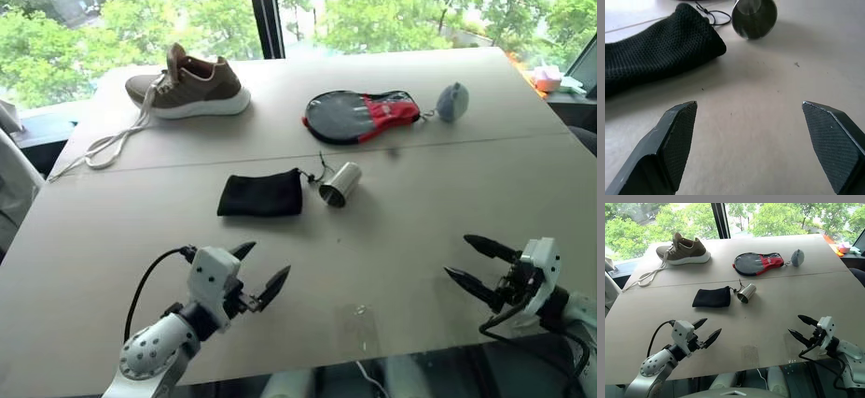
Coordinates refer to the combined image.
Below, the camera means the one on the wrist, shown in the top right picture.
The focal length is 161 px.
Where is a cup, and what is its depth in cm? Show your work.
Location: (754, 16)
Edge pixels: (731, 20), (776, 20)
Size in the image = 776 - 731 = 45 px
Physical size ≈ 6.4 cm
Distance from the camera = focal length * physical size / size in the image = 161 * 6.4 / 45 = 22.9 cm
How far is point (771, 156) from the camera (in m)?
0.131
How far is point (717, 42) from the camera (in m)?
0.185
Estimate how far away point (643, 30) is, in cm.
20.2
